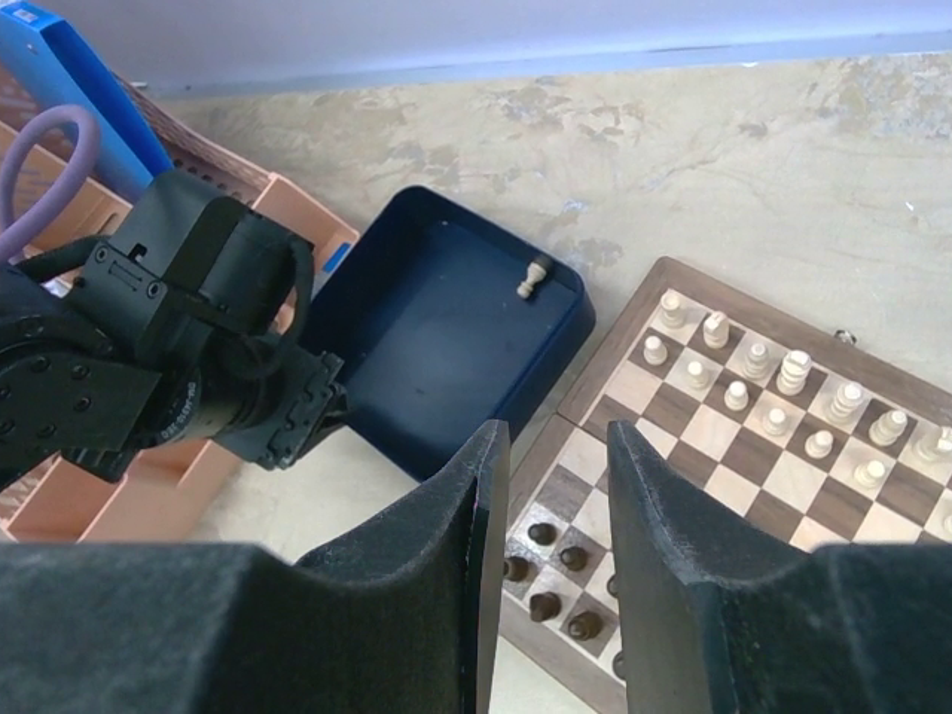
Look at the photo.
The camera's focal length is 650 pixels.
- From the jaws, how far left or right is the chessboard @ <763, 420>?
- right 13 cm
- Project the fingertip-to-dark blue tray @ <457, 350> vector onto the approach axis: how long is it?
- ~25 cm
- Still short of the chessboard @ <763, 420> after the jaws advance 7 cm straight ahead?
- yes
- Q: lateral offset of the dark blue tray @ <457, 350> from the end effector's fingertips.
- left 8 cm
